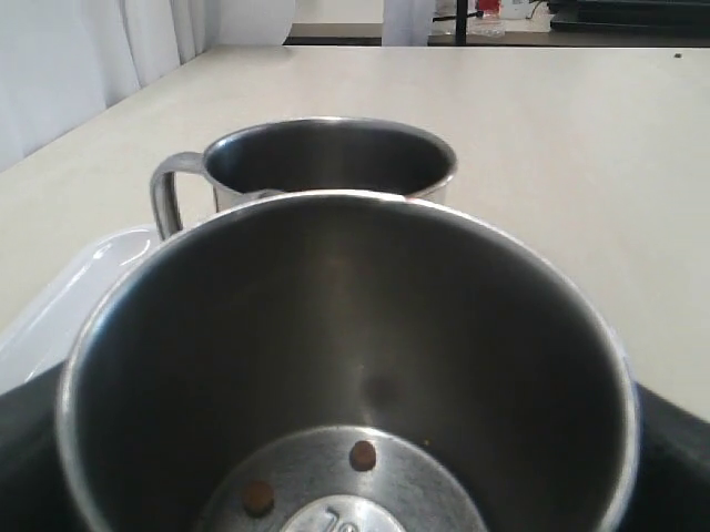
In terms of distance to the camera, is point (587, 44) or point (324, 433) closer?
point (324, 433)

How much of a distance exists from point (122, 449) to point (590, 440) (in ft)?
0.194

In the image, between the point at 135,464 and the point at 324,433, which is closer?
the point at 135,464

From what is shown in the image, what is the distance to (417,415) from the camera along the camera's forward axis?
118 millimetres

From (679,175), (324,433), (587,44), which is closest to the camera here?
(324,433)

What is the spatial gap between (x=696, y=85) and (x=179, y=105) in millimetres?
506

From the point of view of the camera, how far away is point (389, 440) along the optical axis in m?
0.120

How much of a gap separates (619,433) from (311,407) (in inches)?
2.75

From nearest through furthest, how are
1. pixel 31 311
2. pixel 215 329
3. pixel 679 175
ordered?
pixel 215 329 → pixel 31 311 → pixel 679 175

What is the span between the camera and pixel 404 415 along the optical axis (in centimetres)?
11.9

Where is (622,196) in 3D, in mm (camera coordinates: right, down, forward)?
(163, -26, 333)

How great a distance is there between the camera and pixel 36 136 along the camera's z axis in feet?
1.370

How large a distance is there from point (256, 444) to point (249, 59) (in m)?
0.645

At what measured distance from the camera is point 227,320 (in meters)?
0.103

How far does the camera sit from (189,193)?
34.8 cm

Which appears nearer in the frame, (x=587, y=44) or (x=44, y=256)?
(x=44, y=256)

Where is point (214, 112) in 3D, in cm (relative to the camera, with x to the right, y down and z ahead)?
(-12.5, -11.6, 49.7)

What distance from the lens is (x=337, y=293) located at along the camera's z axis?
0.113 meters

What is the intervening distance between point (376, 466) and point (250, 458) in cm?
2.6

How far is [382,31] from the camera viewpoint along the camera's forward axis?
0.883 metres

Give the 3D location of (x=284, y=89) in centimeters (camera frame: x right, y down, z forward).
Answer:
(-7.1, -15.7, 56.7)

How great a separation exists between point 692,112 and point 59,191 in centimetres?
50.0

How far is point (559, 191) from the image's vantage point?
34.2 cm
